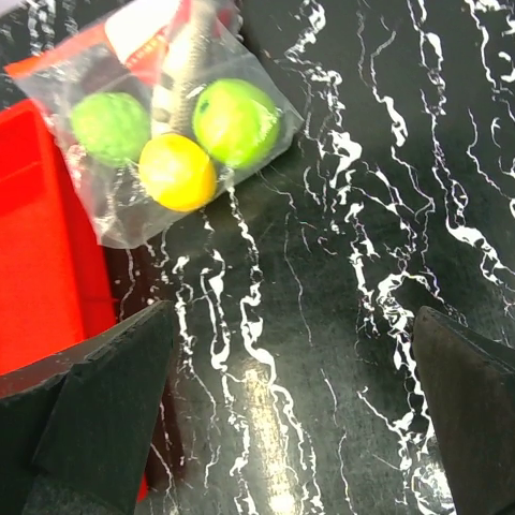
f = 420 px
Query: I'm curious how wide the smooth green fruit at (236, 122) is. Tell me briefly.
Result: 3.0 inches or so.
Query: How far back from the lens is the smooth green fruit at (236, 122)? Tell me briefly.
Result: It's roughly 14.5 inches from the lens.
